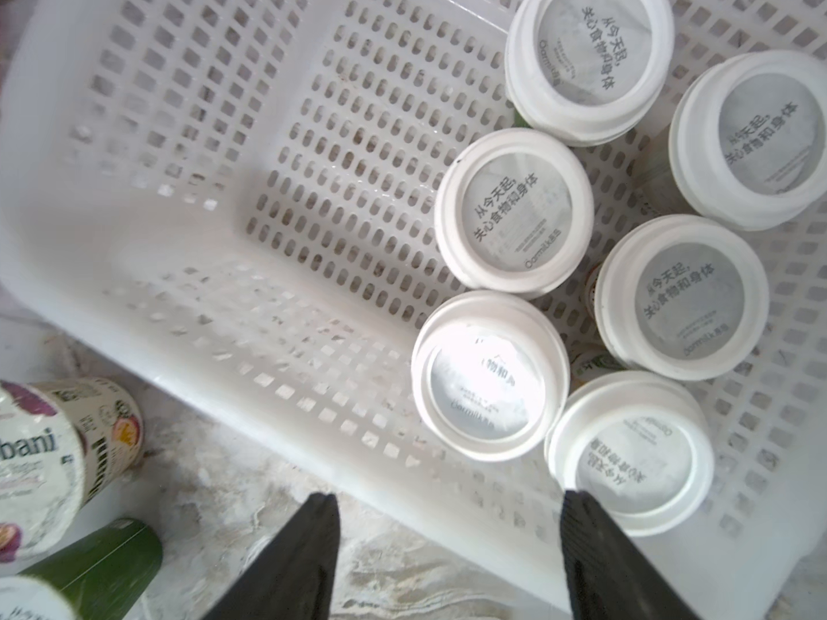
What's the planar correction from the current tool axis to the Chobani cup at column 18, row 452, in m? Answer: 0.236 metres left / 0.078 metres down.
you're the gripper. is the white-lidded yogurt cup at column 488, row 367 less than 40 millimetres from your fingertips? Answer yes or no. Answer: No.
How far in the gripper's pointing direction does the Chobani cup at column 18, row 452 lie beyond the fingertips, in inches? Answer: 3.4 inches.
